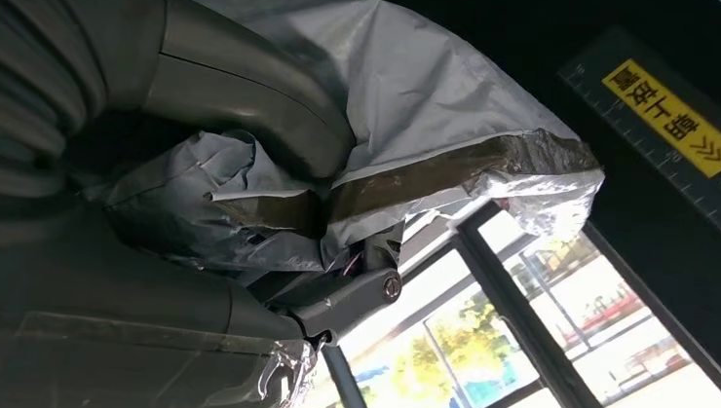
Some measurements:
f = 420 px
For this image, determine the depth of pixel (x=719, y=101). [centimeters] A rough figure will do. Write numbers in words.
twenty-three centimetres
camera to pixel (x=720, y=306) distance pls
[centimeters] A rough figure will do. Write numbers in words.
twenty-one centimetres
How much is the distance from pixel (x=719, y=101) to pixel (x=679, y=118) (centimeters)? A rough figure will do. Write numbers in words.
two centimetres
For this image, determine the depth of pixel (x=595, y=11). [centimeters] A rough figure will do. Write numbers in words.
twenty-eight centimetres
Estimate how far from the lens pixel (x=679, y=118) is. [centimeters] A rough figure will do. Write numbers in words.
twenty-four centimetres
Guess how far pixel (x=462, y=227) is from the lens. [centimeters] A rough figure will do. Write numbers in words.
two hundred thirteen centimetres
how far apart pixel (x=595, y=11) and pixel (x=522, y=37)
[centimeters] A rough figure will do. Write numbers in words.
five centimetres
distance camera pixel (x=522, y=37)
[centimeters] A rough figure will do. Write numbers in words.
thirty centimetres
